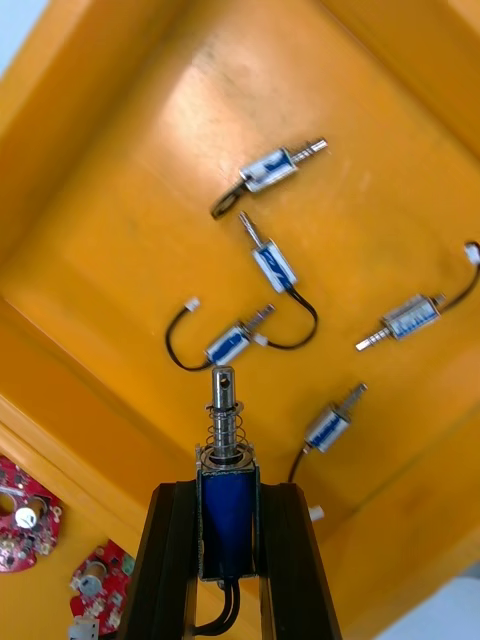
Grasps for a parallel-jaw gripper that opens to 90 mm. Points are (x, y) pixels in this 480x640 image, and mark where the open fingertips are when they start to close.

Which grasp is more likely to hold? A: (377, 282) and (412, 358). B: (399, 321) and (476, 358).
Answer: A

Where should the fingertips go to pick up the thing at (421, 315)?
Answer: [[377, 301], [404, 346]]

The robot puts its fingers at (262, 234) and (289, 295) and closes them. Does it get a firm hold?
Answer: Yes

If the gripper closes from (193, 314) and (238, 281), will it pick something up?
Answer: No

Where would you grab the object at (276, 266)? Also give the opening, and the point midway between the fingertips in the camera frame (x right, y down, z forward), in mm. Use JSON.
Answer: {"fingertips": [[250, 281], [299, 249]], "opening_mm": 37, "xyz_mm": [28, -28, 248]}

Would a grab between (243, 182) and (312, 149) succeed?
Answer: No

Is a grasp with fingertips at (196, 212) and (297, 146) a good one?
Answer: Yes

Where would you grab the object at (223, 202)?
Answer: [[232, 157], [263, 210]]

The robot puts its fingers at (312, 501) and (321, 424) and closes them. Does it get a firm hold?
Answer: No

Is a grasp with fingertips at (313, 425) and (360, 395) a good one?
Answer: No

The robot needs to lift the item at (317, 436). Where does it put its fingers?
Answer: [[315, 394], [357, 427]]

